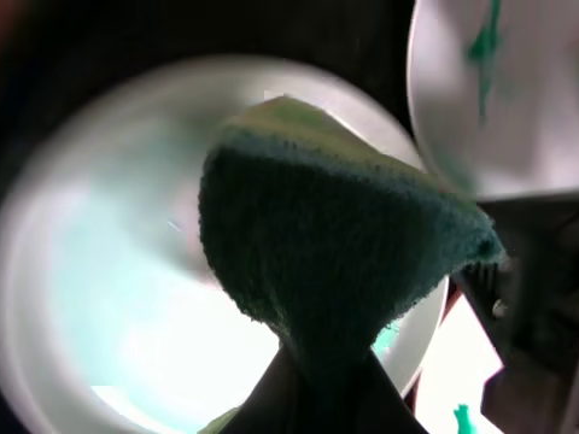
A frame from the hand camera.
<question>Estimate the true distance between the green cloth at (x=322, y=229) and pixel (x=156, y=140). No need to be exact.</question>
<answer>108 millimetres</answer>
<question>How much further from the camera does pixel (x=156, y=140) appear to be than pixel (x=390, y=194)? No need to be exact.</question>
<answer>86 millimetres</answer>
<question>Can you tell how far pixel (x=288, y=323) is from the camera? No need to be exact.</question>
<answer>80 millimetres</answer>
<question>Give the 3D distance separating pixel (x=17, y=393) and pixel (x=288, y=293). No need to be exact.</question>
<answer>134 millimetres</answer>
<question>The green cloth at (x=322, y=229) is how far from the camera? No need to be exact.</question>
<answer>76 millimetres</answer>
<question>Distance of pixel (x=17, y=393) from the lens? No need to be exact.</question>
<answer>153 millimetres</answer>
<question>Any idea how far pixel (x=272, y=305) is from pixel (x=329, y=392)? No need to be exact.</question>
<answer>21 millimetres</answer>
